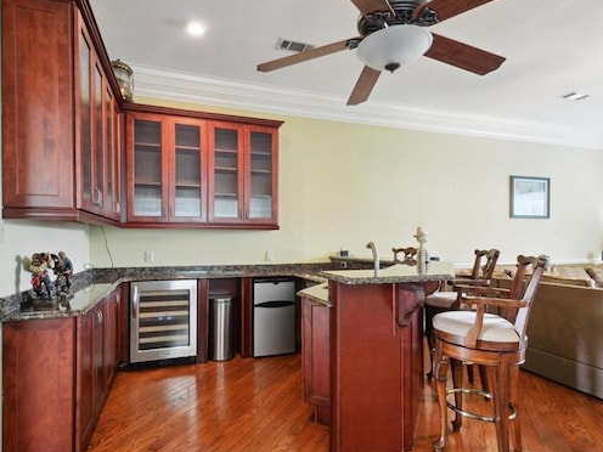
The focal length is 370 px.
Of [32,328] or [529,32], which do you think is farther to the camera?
[529,32]

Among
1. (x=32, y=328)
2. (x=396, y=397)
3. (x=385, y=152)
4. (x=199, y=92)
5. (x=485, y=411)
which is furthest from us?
(x=385, y=152)

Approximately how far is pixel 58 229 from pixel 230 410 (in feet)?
6.18

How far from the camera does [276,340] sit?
3.91 meters

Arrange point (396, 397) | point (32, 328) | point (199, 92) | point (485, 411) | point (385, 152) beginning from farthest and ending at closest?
point (385, 152), point (199, 92), point (485, 411), point (396, 397), point (32, 328)

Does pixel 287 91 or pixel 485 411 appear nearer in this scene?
pixel 485 411

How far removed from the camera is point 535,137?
6.00m

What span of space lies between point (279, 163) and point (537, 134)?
4.36 m

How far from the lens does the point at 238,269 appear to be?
4273 mm

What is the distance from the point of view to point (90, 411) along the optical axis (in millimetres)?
2147

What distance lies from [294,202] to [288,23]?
6.70 feet

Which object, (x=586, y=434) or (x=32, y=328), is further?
(x=586, y=434)

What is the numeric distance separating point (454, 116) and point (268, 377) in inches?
171

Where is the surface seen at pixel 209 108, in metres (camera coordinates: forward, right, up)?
(4.29, -1.06, 1.35)

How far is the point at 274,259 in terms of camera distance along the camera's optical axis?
4503 millimetres

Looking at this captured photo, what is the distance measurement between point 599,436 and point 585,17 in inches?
120

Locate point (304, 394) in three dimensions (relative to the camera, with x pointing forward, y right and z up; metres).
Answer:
(2.52, 0.02, -1.14)

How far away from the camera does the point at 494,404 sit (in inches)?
80.7

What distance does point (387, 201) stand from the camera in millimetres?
5089

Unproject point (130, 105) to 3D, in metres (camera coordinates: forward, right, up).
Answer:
(3.54, -1.64, 1.16)

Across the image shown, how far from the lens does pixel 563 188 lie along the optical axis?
20.5 ft

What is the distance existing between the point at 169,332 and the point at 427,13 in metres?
3.34

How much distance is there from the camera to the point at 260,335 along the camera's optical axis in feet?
12.7
